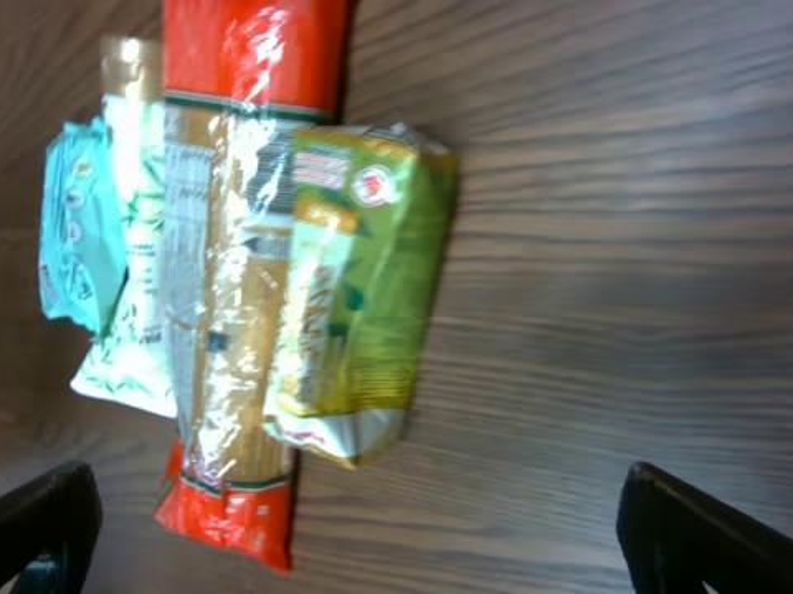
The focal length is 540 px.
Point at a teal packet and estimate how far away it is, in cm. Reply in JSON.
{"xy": [83, 236], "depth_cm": 29.5}
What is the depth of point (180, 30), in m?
0.215
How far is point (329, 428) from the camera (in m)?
0.213
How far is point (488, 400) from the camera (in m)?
0.222
